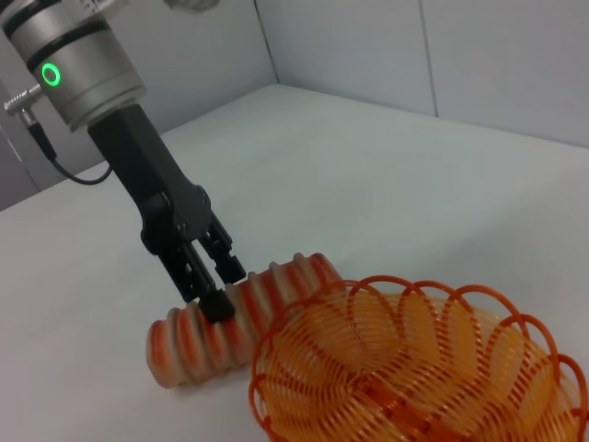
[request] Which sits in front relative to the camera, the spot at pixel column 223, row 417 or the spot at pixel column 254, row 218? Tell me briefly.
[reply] I'd say the spot at pixel column 223, row 417.
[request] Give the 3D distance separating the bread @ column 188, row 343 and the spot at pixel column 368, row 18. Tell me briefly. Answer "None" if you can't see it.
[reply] Straight line: 0.464 metres.
